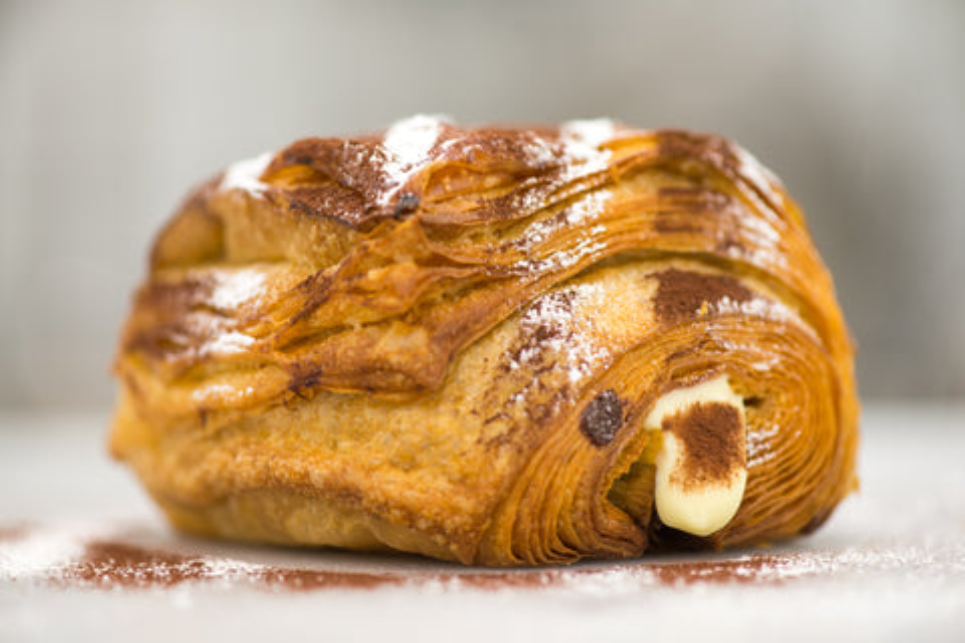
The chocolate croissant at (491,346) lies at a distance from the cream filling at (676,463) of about 0.029 m.
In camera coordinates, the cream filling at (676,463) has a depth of 0.219 m.
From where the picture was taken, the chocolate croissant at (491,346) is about 0.215 m away.
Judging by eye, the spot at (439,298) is 0.217 m from the camera.
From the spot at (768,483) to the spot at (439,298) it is 0.054 m.
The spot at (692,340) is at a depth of 0.223 m.
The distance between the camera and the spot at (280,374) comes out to 0.227 m.
